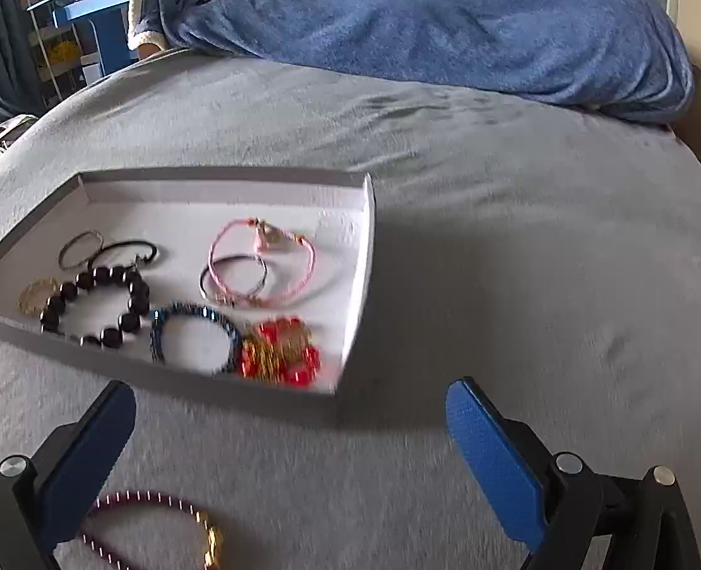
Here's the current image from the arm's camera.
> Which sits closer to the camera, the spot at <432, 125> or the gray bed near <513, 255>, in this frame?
The gray bed near <513, 255>.
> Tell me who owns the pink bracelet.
Can't tell from the photo.
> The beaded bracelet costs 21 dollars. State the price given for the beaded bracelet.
The beaded bracelet costs 21 dollars.
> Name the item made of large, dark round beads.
A beaded bracelet.
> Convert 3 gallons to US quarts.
12 quarts.
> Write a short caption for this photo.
A shallow box of assorted bracelets rests on a gray blanket, with another bracelet lying outside it.
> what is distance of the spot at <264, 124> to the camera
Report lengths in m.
0.455 m.
